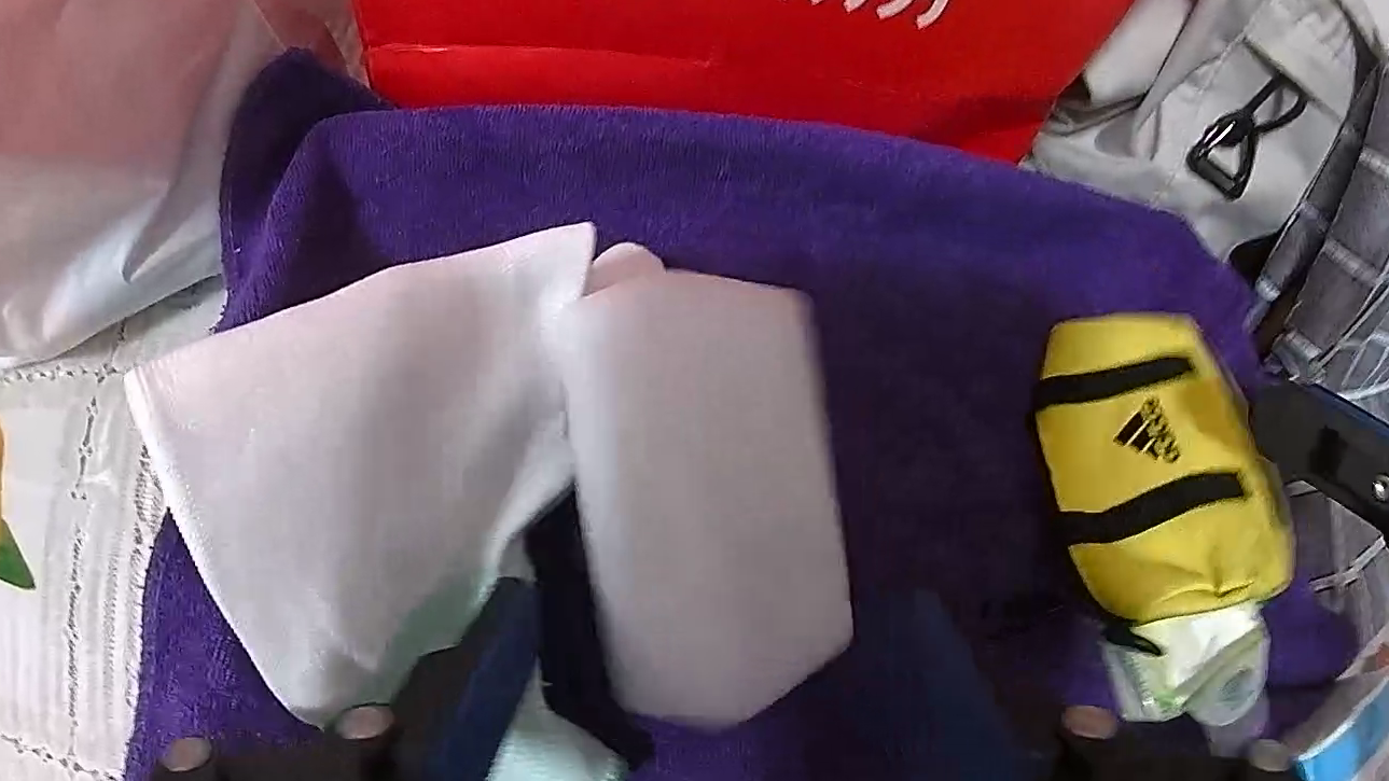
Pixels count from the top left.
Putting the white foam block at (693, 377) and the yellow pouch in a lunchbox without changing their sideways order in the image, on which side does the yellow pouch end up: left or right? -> Right.
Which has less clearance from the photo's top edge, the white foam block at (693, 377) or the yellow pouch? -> The white foam block.
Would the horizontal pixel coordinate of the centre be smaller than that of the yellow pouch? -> Yes.
